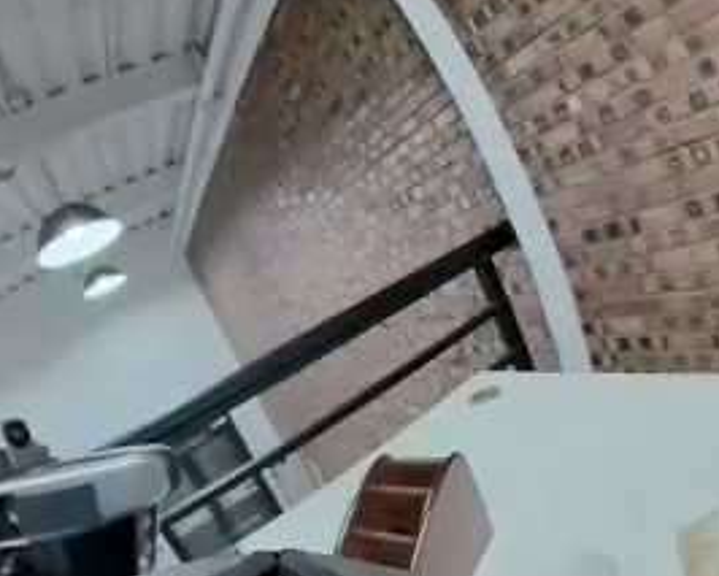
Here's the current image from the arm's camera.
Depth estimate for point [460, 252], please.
1.3 metres

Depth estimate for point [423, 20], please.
1.2 metres

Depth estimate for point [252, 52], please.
2.1 metres

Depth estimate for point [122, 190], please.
3.8 metres

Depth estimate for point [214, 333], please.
5.0 metres

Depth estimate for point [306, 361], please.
1.0 metres

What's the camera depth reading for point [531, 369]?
1.4 metres

